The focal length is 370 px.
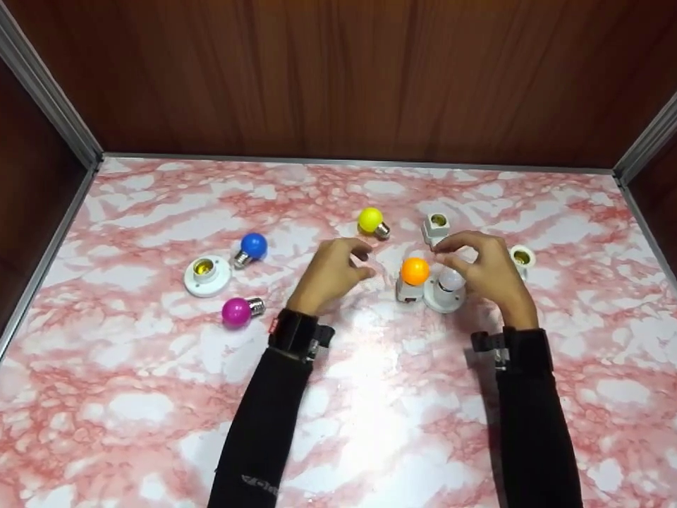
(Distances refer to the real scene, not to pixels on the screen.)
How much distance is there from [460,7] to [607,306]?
1.854 ft

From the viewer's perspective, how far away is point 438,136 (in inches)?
31.15

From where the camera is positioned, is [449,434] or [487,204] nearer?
[449,434]

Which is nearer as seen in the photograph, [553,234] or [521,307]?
[521,307]

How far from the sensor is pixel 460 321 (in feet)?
1.99

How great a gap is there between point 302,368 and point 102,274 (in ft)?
1.30

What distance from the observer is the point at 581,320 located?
606mm

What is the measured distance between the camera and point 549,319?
60.8cm

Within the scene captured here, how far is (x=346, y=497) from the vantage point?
1.554 feet

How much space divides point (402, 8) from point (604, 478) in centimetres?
75.8

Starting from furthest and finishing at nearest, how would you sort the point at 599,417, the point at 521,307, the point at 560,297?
the point at 560,297, the point at 599,417, the point at 521,307

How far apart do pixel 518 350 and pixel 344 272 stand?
0.25 meters

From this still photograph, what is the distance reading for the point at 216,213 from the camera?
2.390 feet

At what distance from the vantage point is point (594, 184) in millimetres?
786

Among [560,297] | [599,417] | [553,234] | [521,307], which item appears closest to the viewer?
[521,307]

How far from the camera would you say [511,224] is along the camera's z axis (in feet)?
2.36

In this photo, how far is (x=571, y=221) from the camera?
2.377ft

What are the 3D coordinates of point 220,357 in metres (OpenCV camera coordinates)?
(-0.176, 0.156, 0.575)

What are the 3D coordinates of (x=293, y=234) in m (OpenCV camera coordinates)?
(-0.083, -0.036, 0.703)

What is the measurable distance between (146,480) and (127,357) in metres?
0.17

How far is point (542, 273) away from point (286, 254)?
0.47 meters

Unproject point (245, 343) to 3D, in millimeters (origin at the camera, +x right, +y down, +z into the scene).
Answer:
(-142, 137, 586)

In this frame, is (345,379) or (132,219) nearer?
(345,379)
